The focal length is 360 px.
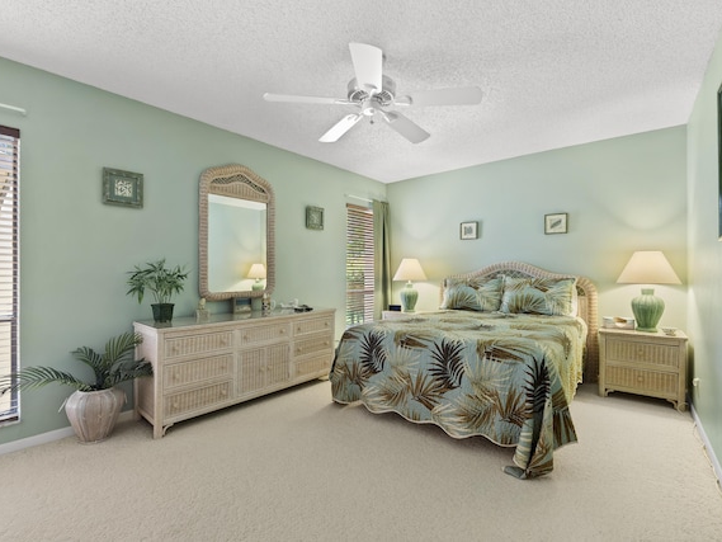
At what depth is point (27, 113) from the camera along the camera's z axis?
2465 mm

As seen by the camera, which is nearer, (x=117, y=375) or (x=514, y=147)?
(x=117, y=375)

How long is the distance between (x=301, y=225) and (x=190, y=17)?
2599mm

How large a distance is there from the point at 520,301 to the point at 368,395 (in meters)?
2.09

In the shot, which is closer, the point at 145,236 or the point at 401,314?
the point at 145,236

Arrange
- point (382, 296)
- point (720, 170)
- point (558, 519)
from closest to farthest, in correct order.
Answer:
point (558, 519) < point (720, 170) < point (382, 296)

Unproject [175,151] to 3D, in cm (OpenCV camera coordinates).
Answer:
(-170, -109, 325)

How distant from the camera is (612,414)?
3156 millimetres

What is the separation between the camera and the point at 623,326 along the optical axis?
367 cm

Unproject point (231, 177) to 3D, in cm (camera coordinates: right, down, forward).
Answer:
(-133, -96, 367)

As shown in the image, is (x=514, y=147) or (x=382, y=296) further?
(x=382, y=296)

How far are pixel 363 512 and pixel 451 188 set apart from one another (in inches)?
172

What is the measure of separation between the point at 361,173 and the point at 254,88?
264cm

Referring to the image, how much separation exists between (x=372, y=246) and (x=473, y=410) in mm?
3427

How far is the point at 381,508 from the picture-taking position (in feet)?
6.19

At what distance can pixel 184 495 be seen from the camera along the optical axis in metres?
1.96

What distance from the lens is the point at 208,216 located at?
3.49 metres

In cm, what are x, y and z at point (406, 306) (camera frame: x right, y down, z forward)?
(64, 50, 515)

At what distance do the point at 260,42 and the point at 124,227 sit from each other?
6.02 feet

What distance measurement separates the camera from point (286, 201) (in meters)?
4.28

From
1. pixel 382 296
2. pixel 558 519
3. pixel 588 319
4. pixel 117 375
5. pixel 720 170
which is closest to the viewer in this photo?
pixel 558 519

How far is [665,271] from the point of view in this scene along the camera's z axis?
344cm

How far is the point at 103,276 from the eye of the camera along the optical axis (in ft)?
9.19
